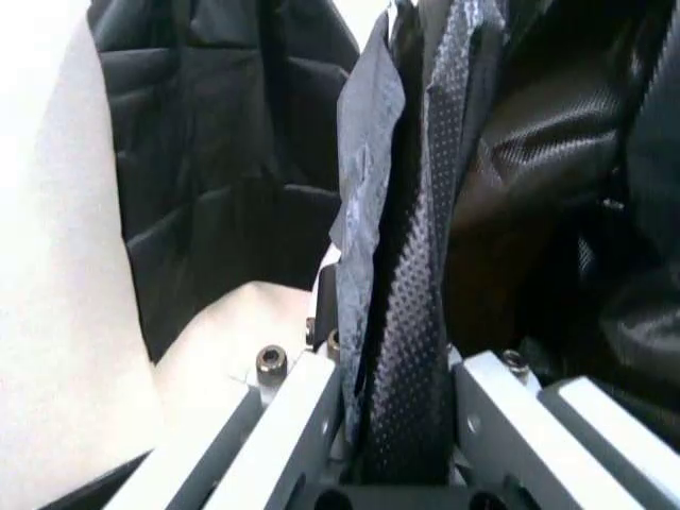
(1) Measure how far the spot at (407, 302) and the spot at (242, 169) are from each other. Measure in millimetres. Reply in plain English.
Solution: I'd say 373 mm.
(2) which is nearer, the spot at (154, 432) or the spot at (92, 299)
Reply in plain English.
Solution: The spot at (92, 299).
(3) What distance separates the spot at (242, 169) from the camera in millimetres? Reply in plain English.
Solution: Around 421 mm.
